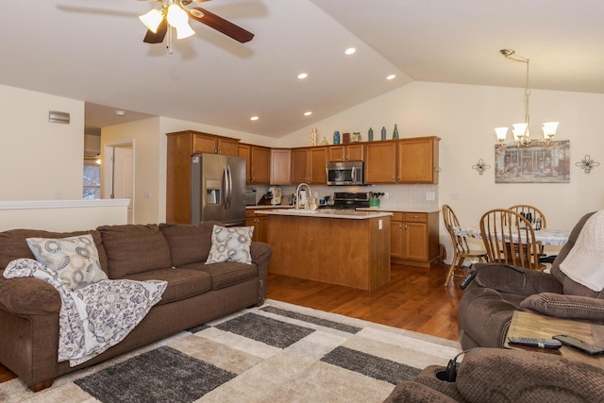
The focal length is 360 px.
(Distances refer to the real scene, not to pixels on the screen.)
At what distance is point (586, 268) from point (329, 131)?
5.67 meters

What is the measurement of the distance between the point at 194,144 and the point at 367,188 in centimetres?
327

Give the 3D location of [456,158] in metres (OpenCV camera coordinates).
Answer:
(2.56, -0.72, 6.05)

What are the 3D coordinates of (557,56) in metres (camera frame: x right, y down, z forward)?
(2.60, -1.48, 3.71)

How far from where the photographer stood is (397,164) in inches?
247

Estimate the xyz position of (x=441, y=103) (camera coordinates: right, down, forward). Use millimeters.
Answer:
(2363, -1666, 6184)

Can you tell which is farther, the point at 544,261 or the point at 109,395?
the point at 544,261

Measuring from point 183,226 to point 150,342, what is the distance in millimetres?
1343

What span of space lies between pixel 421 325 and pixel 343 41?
3.35m

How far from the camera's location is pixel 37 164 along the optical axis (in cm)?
452

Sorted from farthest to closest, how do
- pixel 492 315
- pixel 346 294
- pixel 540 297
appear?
1. pixel 346 294
2. pixel 492 315
3. pixel 540 297

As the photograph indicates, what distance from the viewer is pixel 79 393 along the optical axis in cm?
205

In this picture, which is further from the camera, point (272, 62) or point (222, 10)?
point (272, 62)

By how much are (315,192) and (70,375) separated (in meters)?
5.73

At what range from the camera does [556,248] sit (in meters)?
5.26

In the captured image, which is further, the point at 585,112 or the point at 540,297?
the point at 585,112

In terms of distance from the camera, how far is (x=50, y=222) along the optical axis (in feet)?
11.4

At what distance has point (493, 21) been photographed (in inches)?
125

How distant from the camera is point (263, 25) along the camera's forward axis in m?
3.85

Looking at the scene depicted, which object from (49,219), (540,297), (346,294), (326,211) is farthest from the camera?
(326,211)

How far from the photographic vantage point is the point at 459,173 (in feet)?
19.8

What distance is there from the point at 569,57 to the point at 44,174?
6.11 meters

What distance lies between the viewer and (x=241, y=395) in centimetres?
202
